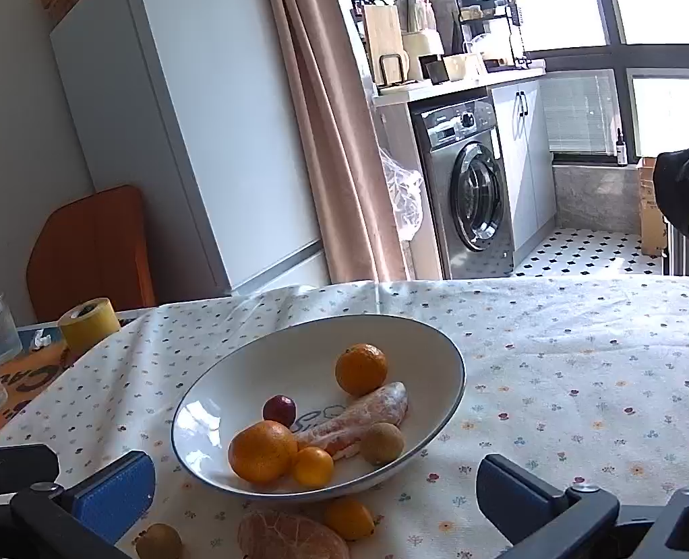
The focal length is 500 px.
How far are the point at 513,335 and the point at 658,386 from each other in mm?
141

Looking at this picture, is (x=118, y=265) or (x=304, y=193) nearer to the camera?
(x=118, y=265)

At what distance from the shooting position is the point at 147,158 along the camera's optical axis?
3.695 ft

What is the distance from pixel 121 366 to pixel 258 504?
30.7 cm

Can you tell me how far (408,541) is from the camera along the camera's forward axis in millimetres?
242

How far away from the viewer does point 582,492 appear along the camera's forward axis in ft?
0.27

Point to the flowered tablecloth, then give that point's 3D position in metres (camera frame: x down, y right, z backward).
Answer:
(601,376), at (0.067, 0.191, -0.332)

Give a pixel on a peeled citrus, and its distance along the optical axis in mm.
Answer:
(294, 551), 232 mm

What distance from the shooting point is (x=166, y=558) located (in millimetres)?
247

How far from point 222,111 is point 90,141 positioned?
475 millimetres

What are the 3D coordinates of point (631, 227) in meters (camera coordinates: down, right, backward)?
(-0.326, 1.582, -2.451)

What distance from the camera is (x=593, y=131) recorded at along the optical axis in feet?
8.18

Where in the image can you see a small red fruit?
(278,409)

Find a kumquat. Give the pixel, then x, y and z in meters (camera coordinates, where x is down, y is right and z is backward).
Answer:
(313,468), at (0.111, -0.018, -0.283)

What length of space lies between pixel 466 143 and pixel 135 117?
1241mm

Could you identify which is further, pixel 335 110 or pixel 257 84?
pixel 335 110

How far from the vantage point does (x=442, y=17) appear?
2.58m

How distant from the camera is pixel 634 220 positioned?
2.42 m

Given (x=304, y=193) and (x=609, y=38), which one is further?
(x=609, y=38)

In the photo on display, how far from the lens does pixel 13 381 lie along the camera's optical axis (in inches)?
22.47

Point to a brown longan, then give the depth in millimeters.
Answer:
(382, 442), 286 millimeters

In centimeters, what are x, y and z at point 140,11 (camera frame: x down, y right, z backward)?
(-60.4, -43.1, -93.0)
